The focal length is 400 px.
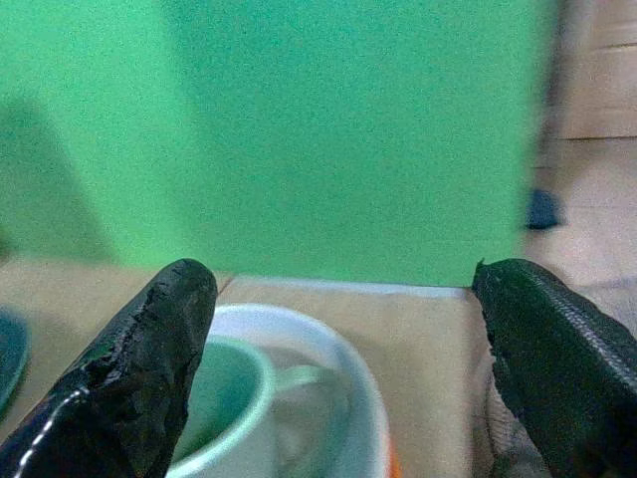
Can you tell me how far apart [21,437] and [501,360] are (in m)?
0.085

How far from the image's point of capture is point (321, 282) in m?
0.376

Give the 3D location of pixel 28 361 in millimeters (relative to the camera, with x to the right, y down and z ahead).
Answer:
(-248, 108, 342)

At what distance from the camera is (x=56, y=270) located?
0.467 metres

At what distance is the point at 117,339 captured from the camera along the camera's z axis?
0.065 metres

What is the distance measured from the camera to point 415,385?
0.281 metres

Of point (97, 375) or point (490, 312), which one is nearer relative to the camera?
point (97, 375)

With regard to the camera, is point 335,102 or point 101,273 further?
point 101,273

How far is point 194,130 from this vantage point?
32.3 centimetres

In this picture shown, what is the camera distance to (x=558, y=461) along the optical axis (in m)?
0.068

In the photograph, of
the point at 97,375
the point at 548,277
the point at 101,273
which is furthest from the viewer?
the point at 101,273

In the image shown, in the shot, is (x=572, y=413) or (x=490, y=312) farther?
(x=490, y=312)

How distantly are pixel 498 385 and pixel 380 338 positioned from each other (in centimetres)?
23.5

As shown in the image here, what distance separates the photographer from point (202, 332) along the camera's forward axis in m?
0.088

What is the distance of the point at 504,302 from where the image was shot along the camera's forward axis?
0.085m

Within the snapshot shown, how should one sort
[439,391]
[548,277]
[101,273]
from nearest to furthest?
[548,277], [439,391], [101,273]

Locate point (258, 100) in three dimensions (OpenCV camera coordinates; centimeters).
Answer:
(-4.5, -9.9, 29.5)

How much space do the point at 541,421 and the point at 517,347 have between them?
0.045 feet

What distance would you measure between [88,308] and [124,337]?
0.388 meters

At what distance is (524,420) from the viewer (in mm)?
77

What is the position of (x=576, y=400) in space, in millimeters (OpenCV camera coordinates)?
(40, 26, 63)
